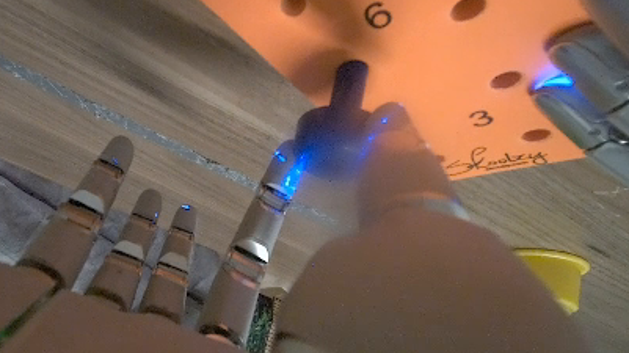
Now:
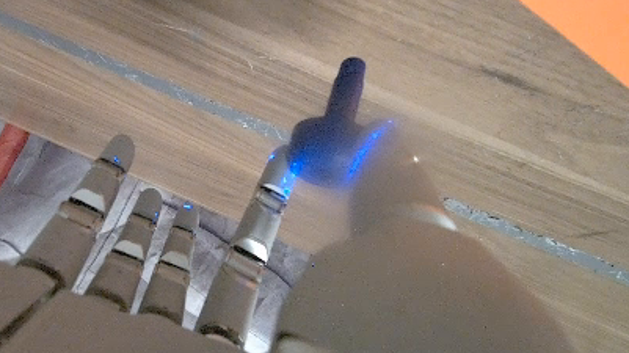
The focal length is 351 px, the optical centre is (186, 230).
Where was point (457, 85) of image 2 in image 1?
[184, 46]
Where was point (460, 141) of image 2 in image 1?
[213, 111]
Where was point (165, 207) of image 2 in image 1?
out of view
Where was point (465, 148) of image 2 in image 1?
[220, 118]
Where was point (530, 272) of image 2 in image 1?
[313, 240]
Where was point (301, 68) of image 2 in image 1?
[33, 6]
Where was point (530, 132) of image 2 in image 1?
[261, 105]
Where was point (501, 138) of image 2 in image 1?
[243, 110]
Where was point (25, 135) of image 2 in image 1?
out of view
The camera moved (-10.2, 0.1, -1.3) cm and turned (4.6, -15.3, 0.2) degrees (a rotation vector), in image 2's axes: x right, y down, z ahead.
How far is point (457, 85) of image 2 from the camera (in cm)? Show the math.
Same point in image 1: (184, 46)
Lens distortion: small, but non-square pixels can throw off triangulation
Depth by eye ≈ 19.4 cm
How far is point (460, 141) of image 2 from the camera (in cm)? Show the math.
Same point in image 1: (213, 111)
Lens distortion: small, but non-square pixels can throw off triangulation
Depth by eye ≈ 22.9 cm
